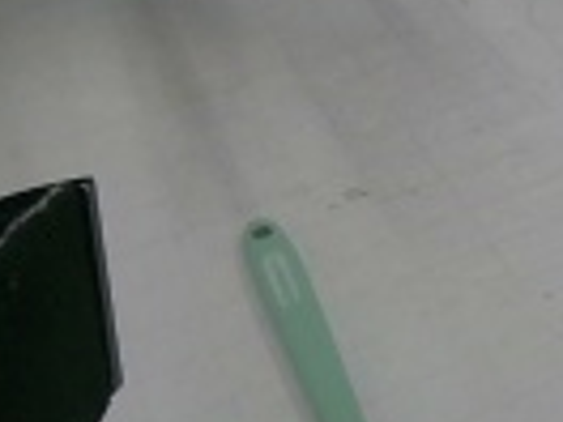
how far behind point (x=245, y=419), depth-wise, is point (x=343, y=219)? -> 2.1 inches
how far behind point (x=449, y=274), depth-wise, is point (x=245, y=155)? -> 2.7 inches
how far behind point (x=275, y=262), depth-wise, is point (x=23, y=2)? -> 7.0 inches
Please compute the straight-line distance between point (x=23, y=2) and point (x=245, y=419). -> 11.7 inches
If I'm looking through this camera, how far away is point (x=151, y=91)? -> 16.1 inches
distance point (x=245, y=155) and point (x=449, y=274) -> 4.1 inches
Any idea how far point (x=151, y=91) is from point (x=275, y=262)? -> 5.1 inches
